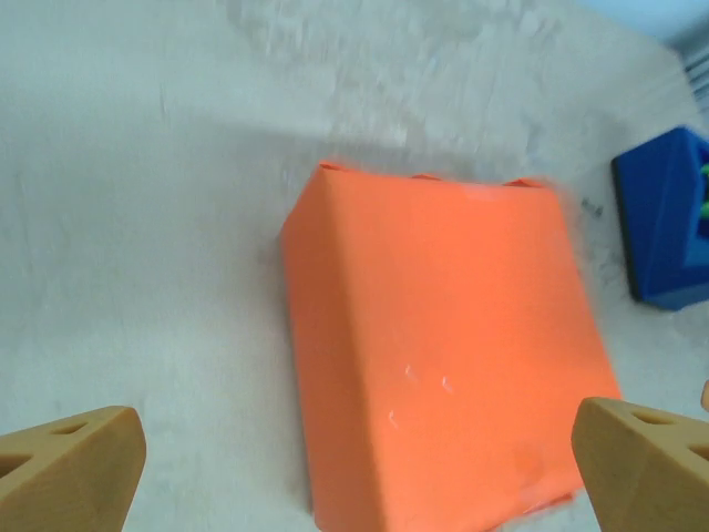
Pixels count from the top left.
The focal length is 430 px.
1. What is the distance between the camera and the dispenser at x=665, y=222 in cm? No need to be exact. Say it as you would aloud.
Thirty-seven centimetres
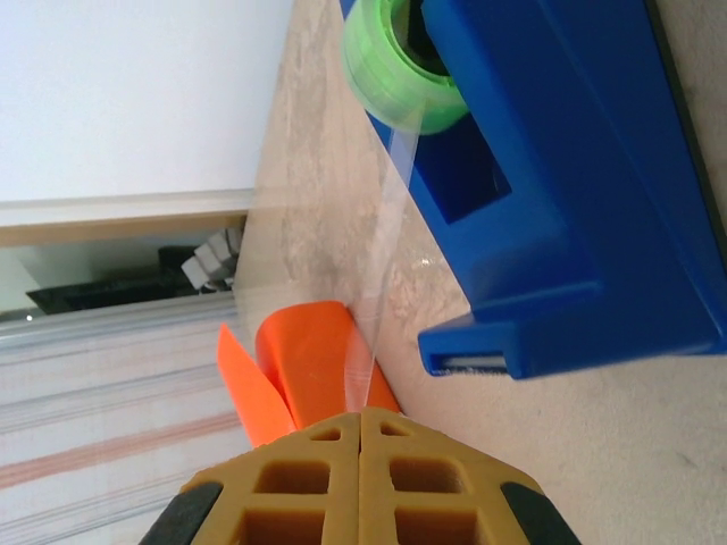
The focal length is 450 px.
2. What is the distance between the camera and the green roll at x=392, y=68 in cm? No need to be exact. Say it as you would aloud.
Eleven centimetres
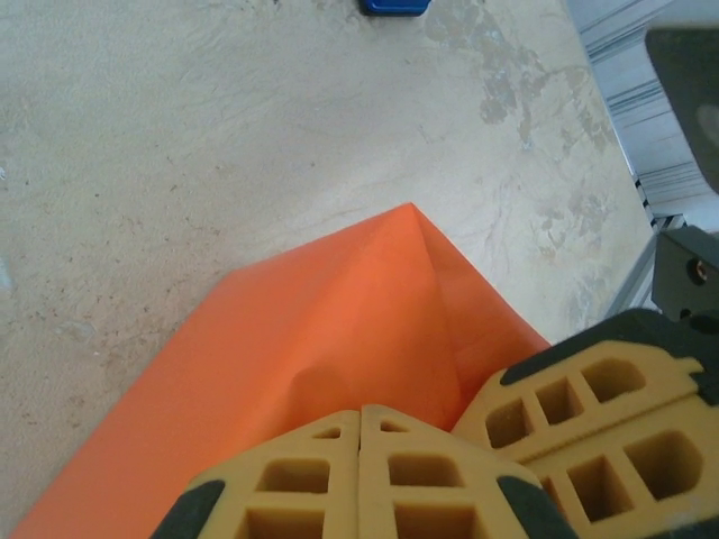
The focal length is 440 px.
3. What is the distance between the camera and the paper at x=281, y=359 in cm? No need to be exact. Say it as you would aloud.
Ten centimetres
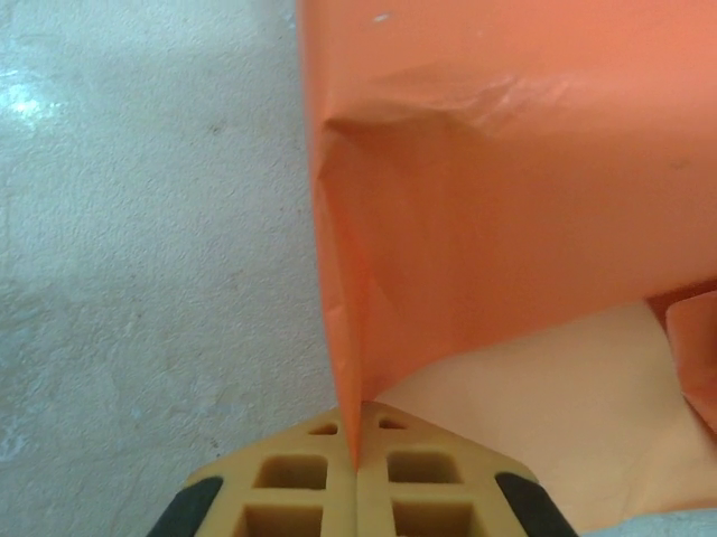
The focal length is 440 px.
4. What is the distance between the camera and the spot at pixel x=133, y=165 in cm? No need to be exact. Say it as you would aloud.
Thirteen centimetres
